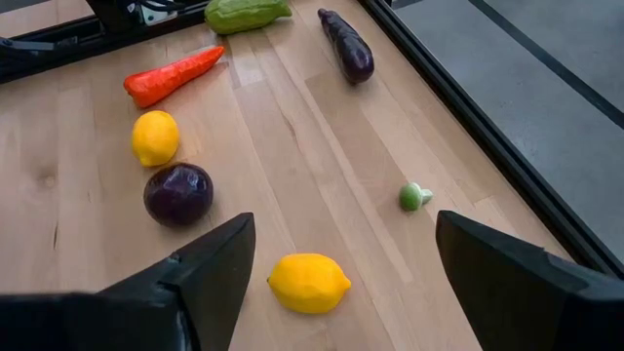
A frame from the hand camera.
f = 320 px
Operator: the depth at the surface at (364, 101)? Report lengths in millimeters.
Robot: 415 millimeters
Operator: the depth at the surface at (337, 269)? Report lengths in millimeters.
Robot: 276 millimeters
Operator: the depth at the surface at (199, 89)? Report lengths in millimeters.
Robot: 448 millimeters
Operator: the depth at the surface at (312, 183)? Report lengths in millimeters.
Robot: 361 millimeters
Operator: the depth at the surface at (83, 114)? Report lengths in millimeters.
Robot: 438 millimeters
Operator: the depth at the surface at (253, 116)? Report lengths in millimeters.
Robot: 416 millimeters
